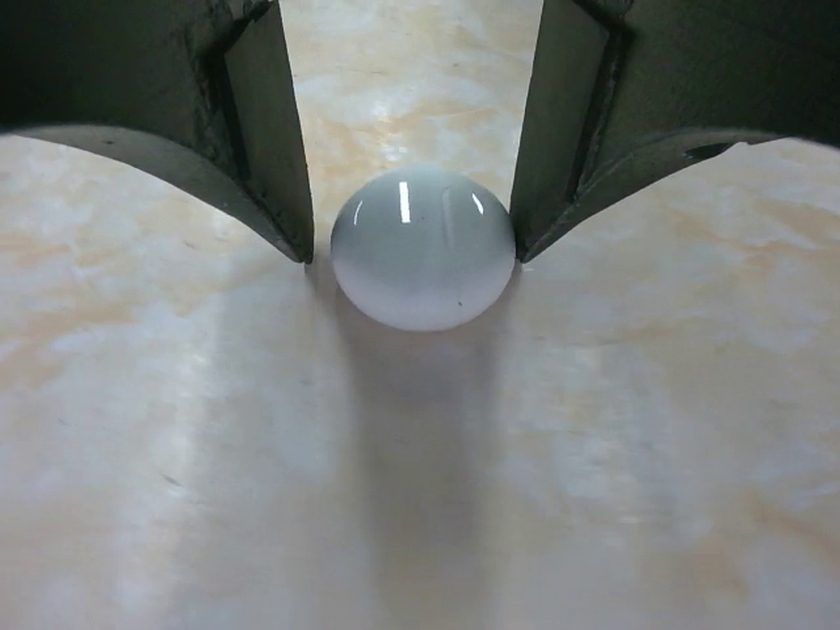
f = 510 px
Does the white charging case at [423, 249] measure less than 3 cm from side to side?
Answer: No
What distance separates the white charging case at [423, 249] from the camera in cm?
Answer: Approx. 12.7 cm
